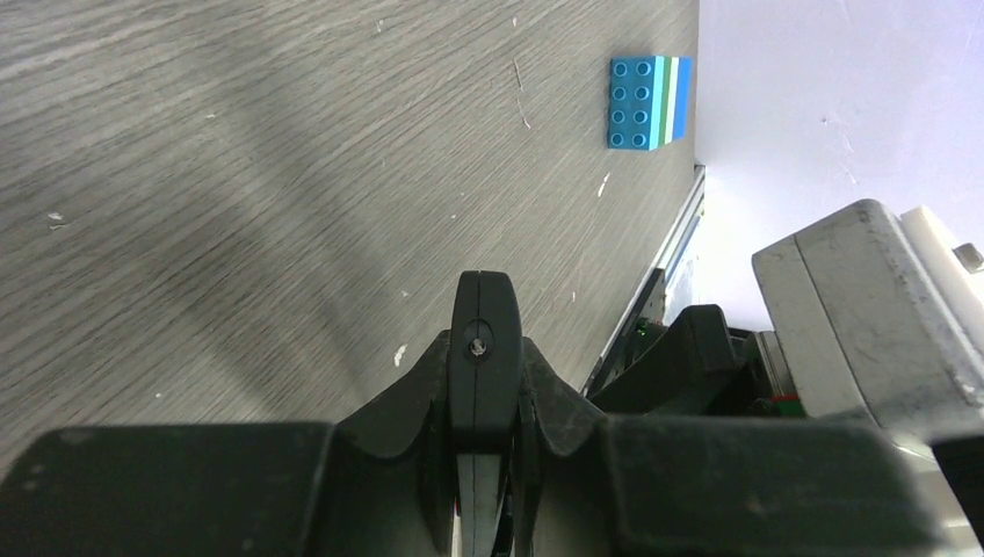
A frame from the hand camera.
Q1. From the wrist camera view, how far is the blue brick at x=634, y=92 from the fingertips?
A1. Roughly 10.8 inches.

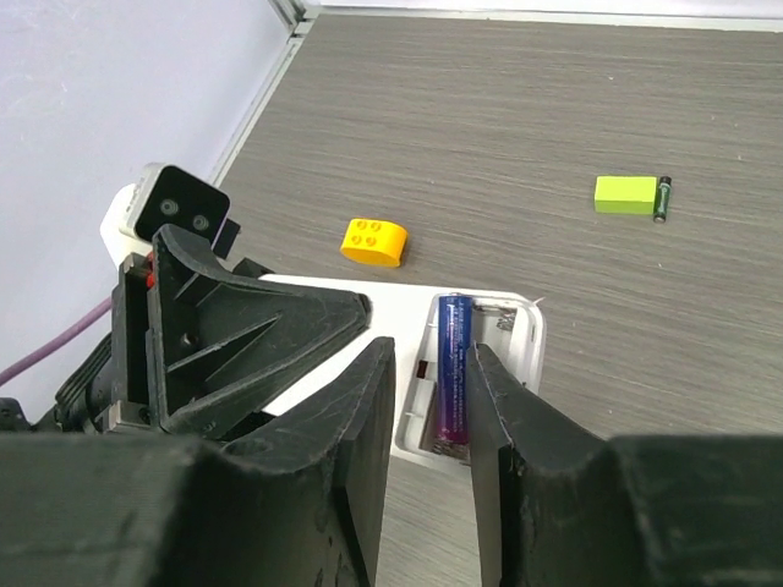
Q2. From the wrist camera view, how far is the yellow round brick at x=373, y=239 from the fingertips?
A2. Roughly 14.3 inches.

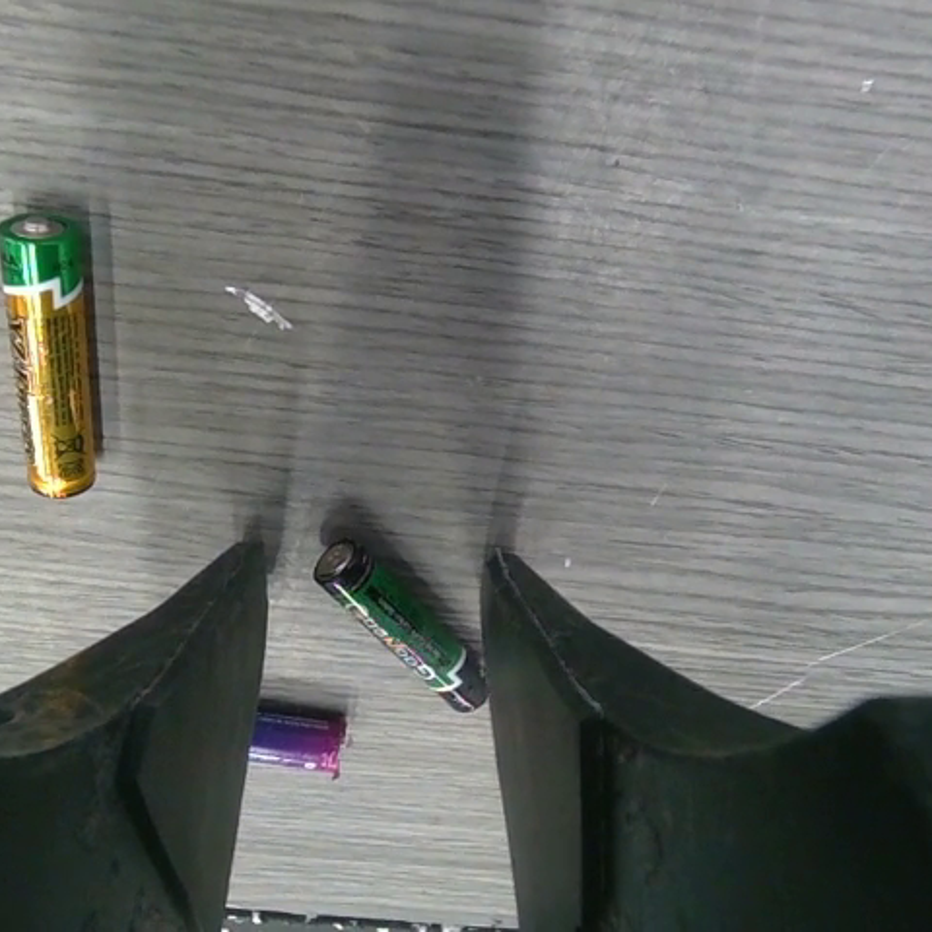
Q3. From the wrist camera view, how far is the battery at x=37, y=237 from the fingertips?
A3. Roughly 3.0 inches.

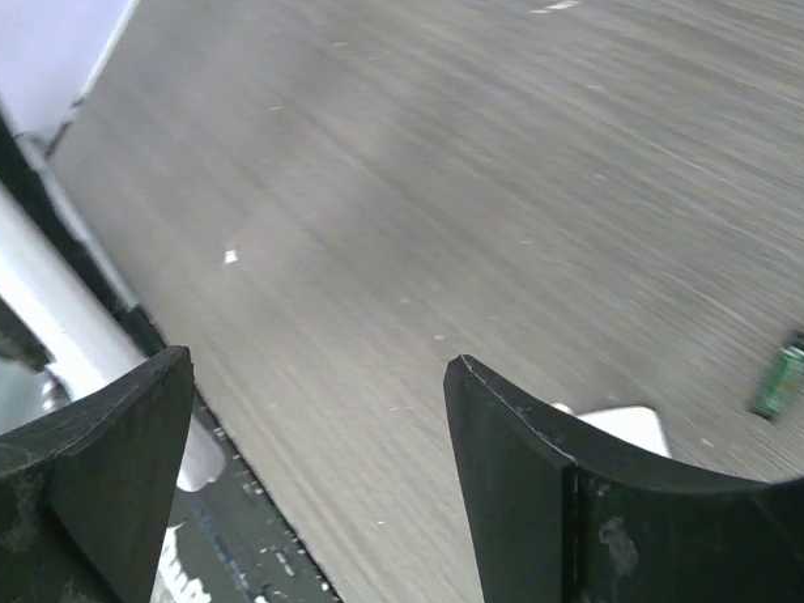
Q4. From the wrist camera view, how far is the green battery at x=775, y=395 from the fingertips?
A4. Roughly 9.3 inches.

